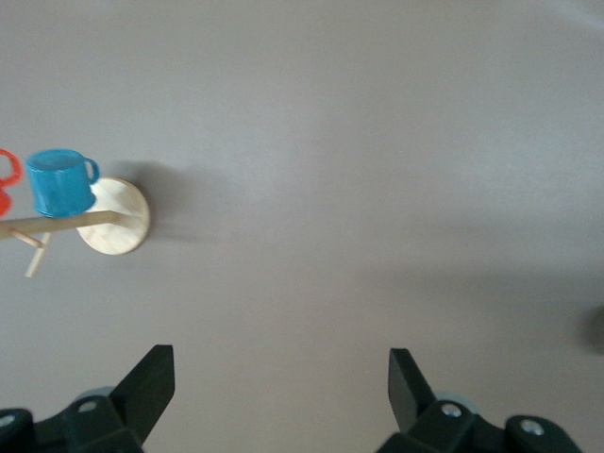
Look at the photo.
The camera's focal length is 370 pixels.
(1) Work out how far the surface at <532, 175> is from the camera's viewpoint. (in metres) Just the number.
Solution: 0.549
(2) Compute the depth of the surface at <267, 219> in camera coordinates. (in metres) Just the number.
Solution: 0.593
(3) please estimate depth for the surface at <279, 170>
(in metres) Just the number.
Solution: 0.583
